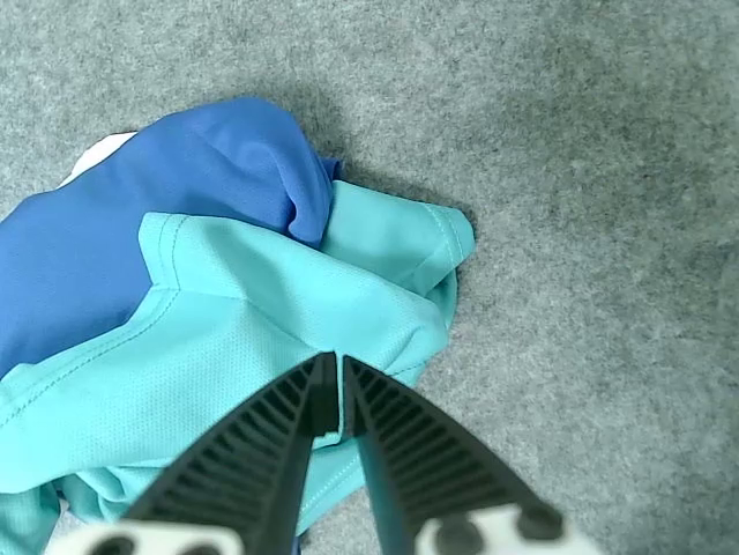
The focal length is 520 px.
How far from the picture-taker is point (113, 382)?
0.201 m

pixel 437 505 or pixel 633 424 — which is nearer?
pixel 437 505

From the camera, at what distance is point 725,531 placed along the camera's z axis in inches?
9.42

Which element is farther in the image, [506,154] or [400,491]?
[506,154]

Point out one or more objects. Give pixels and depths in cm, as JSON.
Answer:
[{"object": "teal shirt", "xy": [232, 335], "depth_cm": 20.4}]

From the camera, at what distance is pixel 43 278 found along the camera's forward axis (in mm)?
244

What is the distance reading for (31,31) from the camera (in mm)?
306

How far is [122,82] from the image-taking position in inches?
11.58

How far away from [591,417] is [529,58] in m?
0.172

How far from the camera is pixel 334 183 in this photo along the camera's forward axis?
24.6 centimetres

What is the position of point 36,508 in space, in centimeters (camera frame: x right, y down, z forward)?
(-15.0, 10.4, 23.5)

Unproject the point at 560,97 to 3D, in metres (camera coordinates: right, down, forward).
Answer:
(0.090, -0.084, 0.243)

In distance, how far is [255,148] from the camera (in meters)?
0.226

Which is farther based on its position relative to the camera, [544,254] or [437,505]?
[544,254]

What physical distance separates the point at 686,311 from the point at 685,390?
36 millimetres

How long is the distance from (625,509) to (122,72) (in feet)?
1.137

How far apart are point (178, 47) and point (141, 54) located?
23 mm

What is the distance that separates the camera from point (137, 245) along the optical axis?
0.788ft
